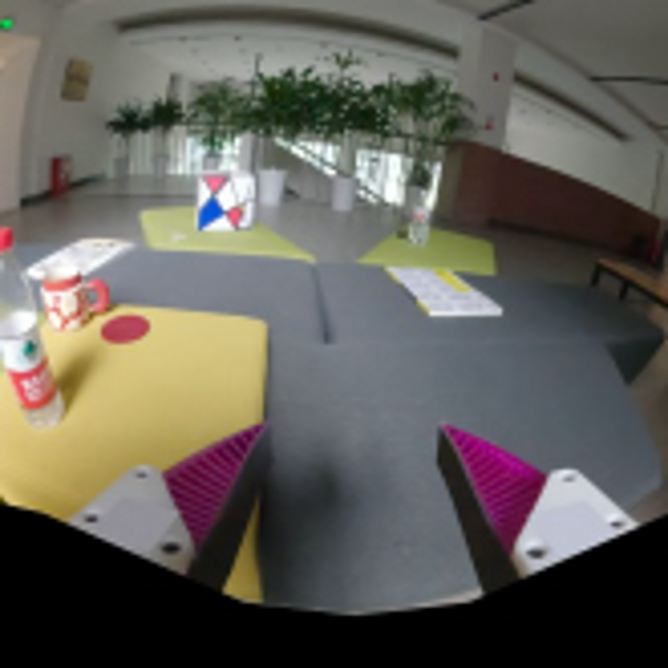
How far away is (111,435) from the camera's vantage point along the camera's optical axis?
0.337 m

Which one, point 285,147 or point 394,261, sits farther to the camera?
point 285,147

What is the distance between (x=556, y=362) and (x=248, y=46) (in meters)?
7.778

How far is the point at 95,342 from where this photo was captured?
0.473 m

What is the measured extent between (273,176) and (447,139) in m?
2.323

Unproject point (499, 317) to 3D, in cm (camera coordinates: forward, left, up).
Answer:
(87.3, -44.1, 3.6)

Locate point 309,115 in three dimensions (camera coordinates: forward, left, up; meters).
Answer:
(3.380, 0.305, 2.395)

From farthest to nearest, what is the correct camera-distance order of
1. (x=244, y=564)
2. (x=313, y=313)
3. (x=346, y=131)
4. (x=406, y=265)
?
(x=346, y=131)
(x=406, y=265)
(x=313, y=313)
(x=244, y=564)

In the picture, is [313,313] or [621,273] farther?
[621,273]

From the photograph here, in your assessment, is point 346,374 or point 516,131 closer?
point 346,374

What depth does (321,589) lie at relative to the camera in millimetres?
266

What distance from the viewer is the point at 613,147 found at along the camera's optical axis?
218.57 inches

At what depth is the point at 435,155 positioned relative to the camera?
4290 millimetres

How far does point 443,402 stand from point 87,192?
18.716 feet

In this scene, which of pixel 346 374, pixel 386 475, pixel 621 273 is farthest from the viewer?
pixel 621 273

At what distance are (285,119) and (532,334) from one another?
141.72 inches

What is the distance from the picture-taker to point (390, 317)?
0.800 metres

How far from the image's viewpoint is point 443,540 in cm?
32.3

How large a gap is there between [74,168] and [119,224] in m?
3.250

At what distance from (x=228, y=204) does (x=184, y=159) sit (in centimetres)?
591.6

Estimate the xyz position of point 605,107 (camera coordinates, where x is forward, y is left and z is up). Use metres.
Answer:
(4.154, -5.234, 4.227)

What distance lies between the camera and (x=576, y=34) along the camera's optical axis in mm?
2239

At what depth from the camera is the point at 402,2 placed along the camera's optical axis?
114.50 inches
